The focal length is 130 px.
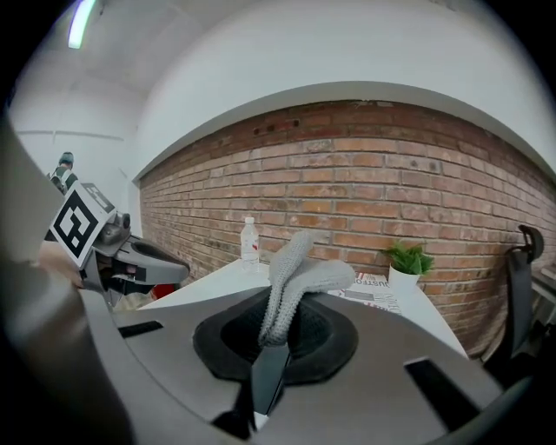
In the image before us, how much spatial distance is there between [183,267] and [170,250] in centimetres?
129.3

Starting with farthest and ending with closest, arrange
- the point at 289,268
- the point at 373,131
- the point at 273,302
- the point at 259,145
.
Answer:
1. the point at 259,145
2. the point at 373,131
3. the point at 289,268
4. the point at 273,302

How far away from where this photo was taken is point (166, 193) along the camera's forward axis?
98.1 cm

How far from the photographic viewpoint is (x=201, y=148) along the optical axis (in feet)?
2.358

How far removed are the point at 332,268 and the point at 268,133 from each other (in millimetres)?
619

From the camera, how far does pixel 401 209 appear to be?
36.0 centimetres

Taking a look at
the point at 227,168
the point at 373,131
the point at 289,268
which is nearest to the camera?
the point at 289,268

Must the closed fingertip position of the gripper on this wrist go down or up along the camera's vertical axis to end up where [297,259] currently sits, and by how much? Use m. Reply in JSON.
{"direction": "up", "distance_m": 0.022}

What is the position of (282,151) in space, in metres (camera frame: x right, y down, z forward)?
(0.012, -0.297, 0.512)

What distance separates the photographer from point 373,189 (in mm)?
396

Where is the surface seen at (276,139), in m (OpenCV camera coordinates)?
(-0.014, -0.360, 0.516)

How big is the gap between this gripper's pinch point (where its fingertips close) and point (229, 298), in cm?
4.0

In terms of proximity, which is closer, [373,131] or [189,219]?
[373,131]

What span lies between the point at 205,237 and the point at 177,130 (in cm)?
71.4

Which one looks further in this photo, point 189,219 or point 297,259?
point 189,219

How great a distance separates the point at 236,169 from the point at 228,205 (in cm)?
19.1

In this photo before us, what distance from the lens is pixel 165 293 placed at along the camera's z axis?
924mm

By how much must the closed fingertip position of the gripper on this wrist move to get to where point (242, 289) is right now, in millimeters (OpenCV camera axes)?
(-116, 172, 293)

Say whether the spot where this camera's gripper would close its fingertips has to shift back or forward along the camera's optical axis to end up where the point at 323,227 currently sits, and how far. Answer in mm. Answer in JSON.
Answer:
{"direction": "forward", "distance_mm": 373}

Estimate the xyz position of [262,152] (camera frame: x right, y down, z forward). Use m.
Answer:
(-0.077, -0.315, 0.550)

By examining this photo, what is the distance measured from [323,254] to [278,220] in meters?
0.229

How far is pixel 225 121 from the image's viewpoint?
1.689ft

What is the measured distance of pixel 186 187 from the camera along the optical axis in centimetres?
81.9

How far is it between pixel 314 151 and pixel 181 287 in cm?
154.0

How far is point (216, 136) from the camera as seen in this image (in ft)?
2.154

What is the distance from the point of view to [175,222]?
3.051 feet
